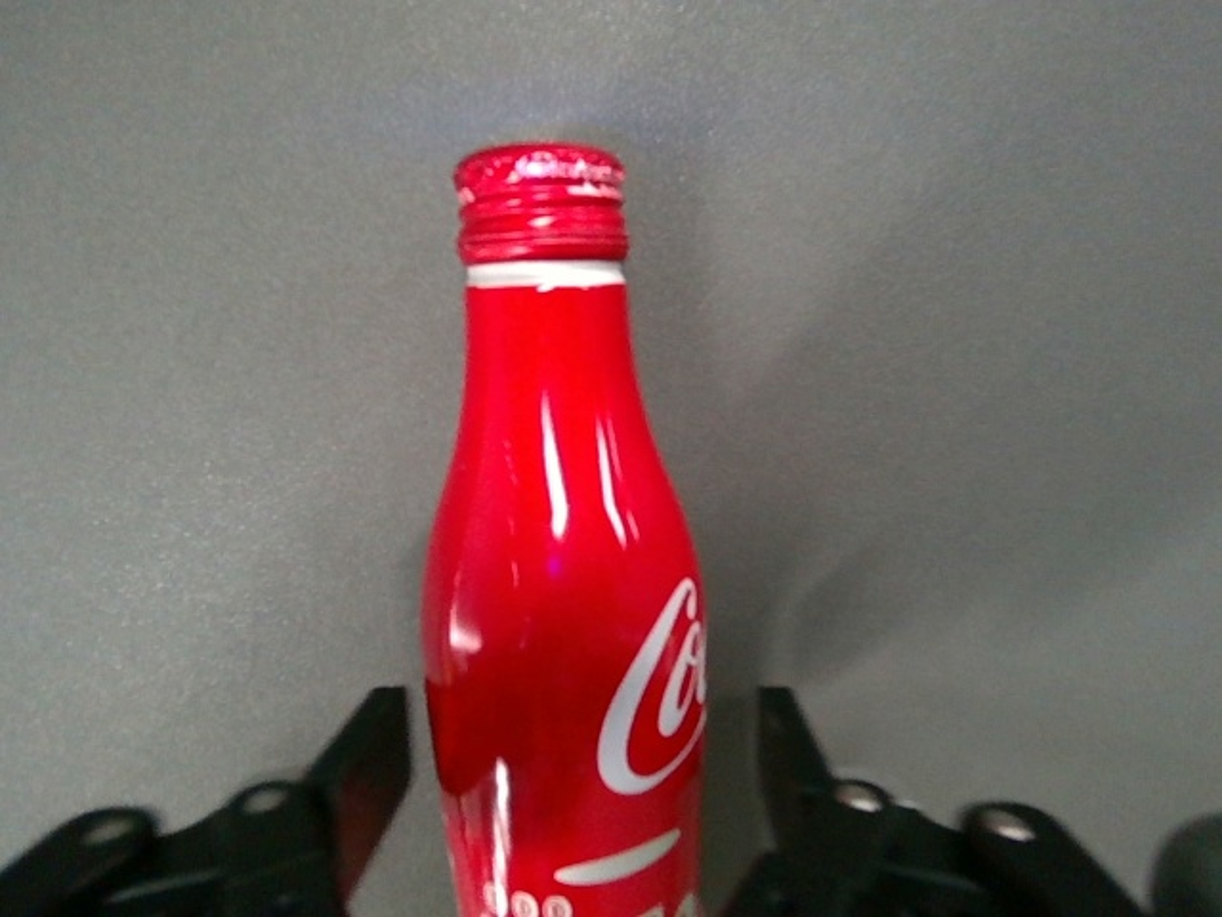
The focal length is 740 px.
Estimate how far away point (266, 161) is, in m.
0.144
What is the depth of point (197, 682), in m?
0.164
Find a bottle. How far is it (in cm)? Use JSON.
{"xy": [558, 575], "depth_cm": 10.9}
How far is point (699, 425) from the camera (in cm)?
15.8
